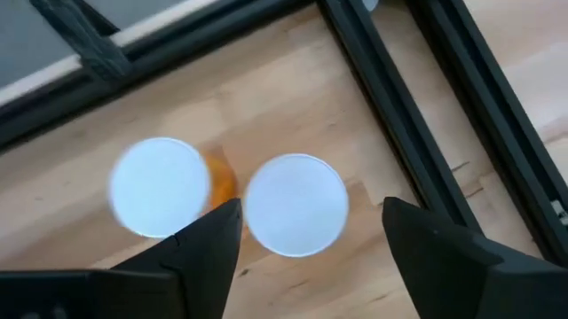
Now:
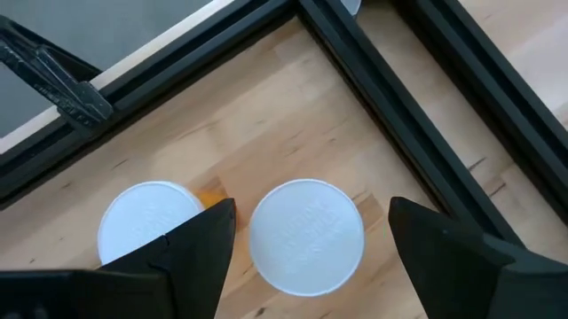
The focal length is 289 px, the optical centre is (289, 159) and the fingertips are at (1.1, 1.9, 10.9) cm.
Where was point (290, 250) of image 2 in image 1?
[280, 214]
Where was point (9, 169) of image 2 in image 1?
[26, 110]
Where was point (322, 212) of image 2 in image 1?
[314, 187]
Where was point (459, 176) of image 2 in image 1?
[442, 176]
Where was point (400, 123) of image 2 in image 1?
[396, 119]
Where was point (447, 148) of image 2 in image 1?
[436, 148]
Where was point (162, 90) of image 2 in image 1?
[180, 56]
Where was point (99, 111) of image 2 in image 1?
[119, 67]
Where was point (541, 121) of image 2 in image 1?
[524, 136]
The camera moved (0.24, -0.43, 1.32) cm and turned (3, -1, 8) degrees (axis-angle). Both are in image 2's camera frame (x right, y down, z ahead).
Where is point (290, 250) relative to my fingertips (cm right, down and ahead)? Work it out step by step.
Match in image 1: (280, 214)
Lens distortion: small
Without the rotation = (280, 214) rotated by (-3, 1, -8) degrees = (294, 230)
Shift in y = 230 - 250 = -20 px
Pixels from centre = 230 - 159 = 71 px
Depth = (focal length * move down - pixels from centre * move ahead) / shift = (289 * (-0.43) - 71 * 1.32) / (-20) = (-124.27 - 93.72) / (-20) = -217.99 / (-20) = 10.9 cm
Right of the camera = (x - centre x) * depth / focal length = (290 - 289) * 10.9 / 289 = 0.0 cm
Down from the camera = (y - centre y) * depth / focal length = (250 - 159) * 10.9 / 289 = 3.4 cm
Offset = (right, down, depth) - fingertips = (0.0, 3.4, 10.9) - (1.1, 1.9, 10.9) = (-1.1, 1.5, 0.0) cm
Would the fingertips close on that exact spot? maybe
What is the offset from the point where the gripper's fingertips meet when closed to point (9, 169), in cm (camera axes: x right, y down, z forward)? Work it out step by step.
Match in image 1: (26, 110)
Lens distortion: small
Without the rotation = (26, 110) rotated by (-3, 1, -8) degrees = (33, 162)
Shift in x = 33 - 9 = 24 px
Pixels from centre = 33 - 289 = -256 px
Depth = (focal length * move right - pixels from centre * move ahead) / shift = (289 * 0.24 - (-256) * 1.32) / 24 = (69.36 - (-337.92)) / 24 = 407.28 / 24 = 17.0 cm
Right of the camera ≈ -16.7 cm
Down from the camera ≈ 0.6 cm
Offset = (right, down, depth) - fingertips = (-16.7, 0.6, 17.0) - (1.1, 1.9, 10.9) = (-17.8, -1.3, 6.1) cm
Would the fingertips close on that exact spot? no
